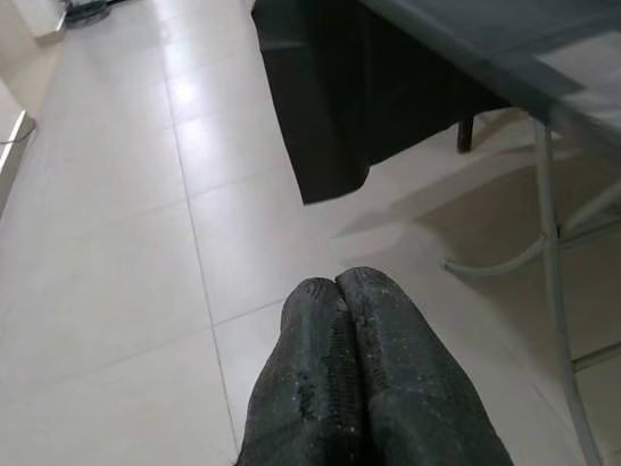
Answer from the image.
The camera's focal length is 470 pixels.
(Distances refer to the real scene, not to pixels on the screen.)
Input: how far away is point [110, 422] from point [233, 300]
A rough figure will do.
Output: 351 millimetres.
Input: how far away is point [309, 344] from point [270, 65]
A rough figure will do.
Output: 778 millimetres.
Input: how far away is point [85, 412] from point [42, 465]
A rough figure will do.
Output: 116 millimetres.
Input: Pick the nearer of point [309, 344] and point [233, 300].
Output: Point [309, 344].
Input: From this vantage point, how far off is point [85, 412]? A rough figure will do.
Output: 970 millimetres.
